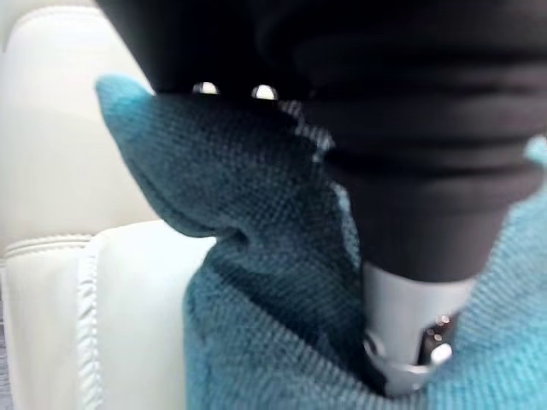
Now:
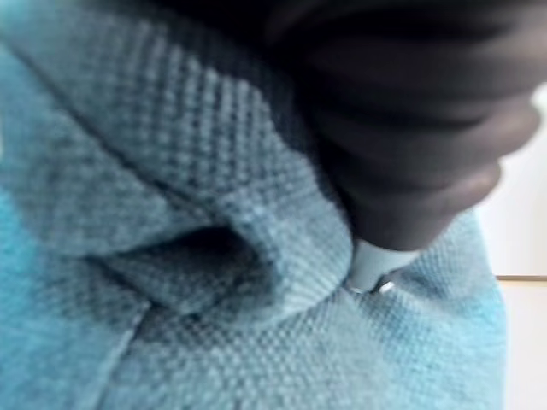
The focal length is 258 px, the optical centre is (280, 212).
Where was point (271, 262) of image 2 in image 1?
moved
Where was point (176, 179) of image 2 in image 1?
moved
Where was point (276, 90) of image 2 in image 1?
moved
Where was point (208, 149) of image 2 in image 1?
moved
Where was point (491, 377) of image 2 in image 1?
out of view
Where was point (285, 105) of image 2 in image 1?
moved
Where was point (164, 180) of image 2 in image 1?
moved
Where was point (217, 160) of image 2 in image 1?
moved
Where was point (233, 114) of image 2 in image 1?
moved
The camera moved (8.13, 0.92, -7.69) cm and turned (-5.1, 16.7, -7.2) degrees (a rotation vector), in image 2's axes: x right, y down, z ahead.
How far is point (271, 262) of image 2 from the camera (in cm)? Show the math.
Match in image 1: it moved, so can't triangulate
Depth ≈ 6.1 cm
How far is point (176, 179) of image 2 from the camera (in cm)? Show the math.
Match in image 1: it moved, so can't triangulate
Depth ≈ 5.7 cm
